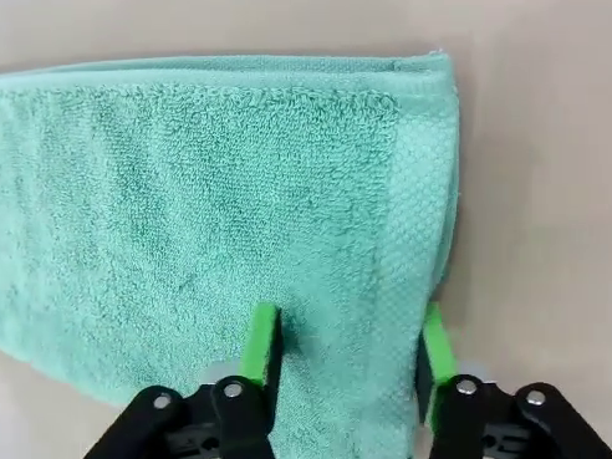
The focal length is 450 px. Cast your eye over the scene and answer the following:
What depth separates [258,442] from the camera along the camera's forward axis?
8.9cm

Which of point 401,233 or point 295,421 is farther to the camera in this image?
point 295,421

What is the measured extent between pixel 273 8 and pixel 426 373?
0.13 m

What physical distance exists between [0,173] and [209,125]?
0.448ft

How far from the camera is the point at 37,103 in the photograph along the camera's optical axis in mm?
181

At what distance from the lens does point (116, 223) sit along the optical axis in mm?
175

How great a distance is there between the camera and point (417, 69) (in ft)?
0.41

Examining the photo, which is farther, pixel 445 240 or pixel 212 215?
pixel 212 215

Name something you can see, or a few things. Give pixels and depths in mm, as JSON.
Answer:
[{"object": "mint-green towel", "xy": [182, 218], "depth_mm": 165}]

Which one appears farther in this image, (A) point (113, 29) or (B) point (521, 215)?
(A) point (113, 29)

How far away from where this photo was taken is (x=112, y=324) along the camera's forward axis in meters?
0.19

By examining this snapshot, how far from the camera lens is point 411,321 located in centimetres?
13.3

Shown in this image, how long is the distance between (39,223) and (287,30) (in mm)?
146

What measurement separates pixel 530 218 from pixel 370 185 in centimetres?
5.4

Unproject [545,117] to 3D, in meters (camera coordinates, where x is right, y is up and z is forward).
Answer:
(0.073, 0.034, 0.121)

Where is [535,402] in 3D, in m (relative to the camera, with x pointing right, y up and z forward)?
(0.053, -0.041, 0.091)

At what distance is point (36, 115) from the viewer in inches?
7.19

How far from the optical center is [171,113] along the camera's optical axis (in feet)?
0.51
